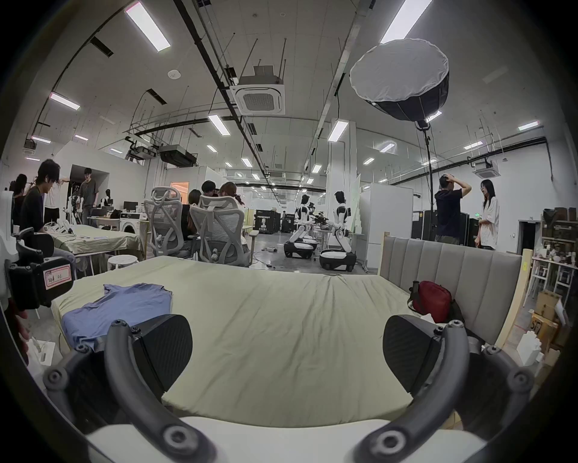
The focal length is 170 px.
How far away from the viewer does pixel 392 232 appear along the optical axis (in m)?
3.047

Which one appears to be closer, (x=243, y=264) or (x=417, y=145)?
(x=243, y=264)

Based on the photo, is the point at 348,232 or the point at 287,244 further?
the point at 287,244

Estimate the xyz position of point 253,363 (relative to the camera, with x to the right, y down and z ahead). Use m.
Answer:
(-0.098, 0.365, 0.377)

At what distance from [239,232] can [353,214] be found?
292.4 centimetres

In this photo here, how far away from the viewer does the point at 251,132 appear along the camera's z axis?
276.81 inches

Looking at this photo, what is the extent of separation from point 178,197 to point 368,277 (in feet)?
6.350

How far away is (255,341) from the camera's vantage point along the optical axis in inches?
18.79

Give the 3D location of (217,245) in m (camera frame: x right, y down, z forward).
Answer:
(-0.643, 0.127, 1.453)

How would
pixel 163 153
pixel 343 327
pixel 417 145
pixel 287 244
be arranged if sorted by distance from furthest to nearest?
pixel 417 145 → pixel 163 153 → pixel 287 244 → pixel 343 327

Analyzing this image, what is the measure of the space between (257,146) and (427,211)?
7.951 meters

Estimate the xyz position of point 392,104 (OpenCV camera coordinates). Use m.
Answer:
(0.693, -0.847, 0.796)

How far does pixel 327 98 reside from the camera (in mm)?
3580

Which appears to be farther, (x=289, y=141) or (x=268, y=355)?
(x=289, y=141)

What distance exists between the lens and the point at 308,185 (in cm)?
838.9

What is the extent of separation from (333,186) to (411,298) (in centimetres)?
586.3

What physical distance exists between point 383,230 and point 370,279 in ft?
7.517

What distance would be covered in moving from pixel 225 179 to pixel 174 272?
8087 mm

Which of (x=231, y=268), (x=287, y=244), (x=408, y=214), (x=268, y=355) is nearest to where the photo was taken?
(x=268, y=355)

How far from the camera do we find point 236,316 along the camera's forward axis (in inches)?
24.37

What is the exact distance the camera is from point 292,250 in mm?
3983

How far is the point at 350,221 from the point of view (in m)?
3.686

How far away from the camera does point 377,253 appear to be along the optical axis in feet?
10.202
